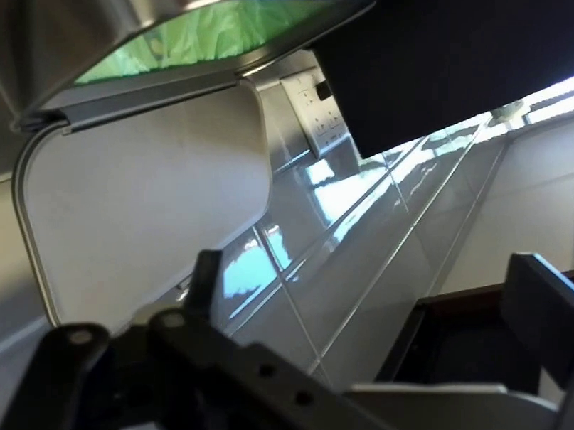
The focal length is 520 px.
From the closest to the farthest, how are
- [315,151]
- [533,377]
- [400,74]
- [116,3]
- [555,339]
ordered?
1. [555,339]
2. [116,3]
3. [400,74]
4. [533,377]
5. [315,151]

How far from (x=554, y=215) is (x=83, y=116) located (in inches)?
38.47

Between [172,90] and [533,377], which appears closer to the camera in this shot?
[172,90]

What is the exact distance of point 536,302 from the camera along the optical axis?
0.141 m

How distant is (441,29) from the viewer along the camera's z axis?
47.3 centimetres

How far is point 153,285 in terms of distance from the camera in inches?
11.73

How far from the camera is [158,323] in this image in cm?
11.1

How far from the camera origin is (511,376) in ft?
2.050

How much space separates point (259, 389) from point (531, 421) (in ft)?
0.148

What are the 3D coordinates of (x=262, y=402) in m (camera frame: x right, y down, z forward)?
(-0.004, 0.030, 0.083)

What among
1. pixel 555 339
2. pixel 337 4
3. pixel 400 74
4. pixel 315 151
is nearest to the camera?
pixel 555 339

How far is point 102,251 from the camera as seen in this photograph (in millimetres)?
266

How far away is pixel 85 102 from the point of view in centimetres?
24.5

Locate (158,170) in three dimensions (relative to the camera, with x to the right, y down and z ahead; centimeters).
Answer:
(-7.6, -2.6, 30.5)

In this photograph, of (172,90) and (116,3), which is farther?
(172,90)

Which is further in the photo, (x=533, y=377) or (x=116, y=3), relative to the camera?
(x=533, y=377)

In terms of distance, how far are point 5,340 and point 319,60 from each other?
38.3 cm

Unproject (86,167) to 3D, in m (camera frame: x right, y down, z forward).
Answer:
(-0.101, -0.024, 0.257)

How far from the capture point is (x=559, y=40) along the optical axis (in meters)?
0.435

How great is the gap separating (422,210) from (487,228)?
191 millimetres

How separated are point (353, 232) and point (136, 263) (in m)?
0.519

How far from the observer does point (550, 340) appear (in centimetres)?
13.5

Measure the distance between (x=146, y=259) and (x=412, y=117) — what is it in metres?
0.324
